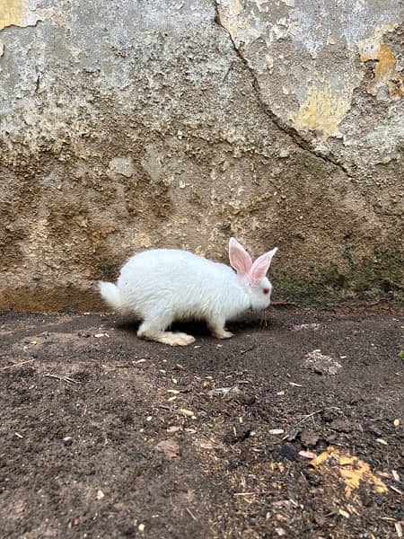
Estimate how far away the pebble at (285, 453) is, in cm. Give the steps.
Endpoints: (273, 455), (297, 455)
True size ≈ 2.9 cm
Size in the image = 297 - 273 = 24 px
Focal length ≈ 440 px
Distance from the camera = focal length × true size / size in the image = 440 × 2.9 / 24 = 53.2 cm
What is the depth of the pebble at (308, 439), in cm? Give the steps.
Endpoints: (300, 439), (319, 439)
True size ≈ 2.5 cm
Size in the image = 319 - 300 = 19 px
Distance from the camera = focal length × true size / size in the image = 440 × 2.5 / 19 = 57.9 cm
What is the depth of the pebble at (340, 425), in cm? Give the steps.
Endpoints: (329, 426), (351, 427)
True size ≈ 2.8 cm
Size in the image = √((351 - 329)² + (427 - 426)²) = 22 px
Distance from the camera = focal length × true size / size in the image = 440 × 2.8 / 22 = 56.0 cm
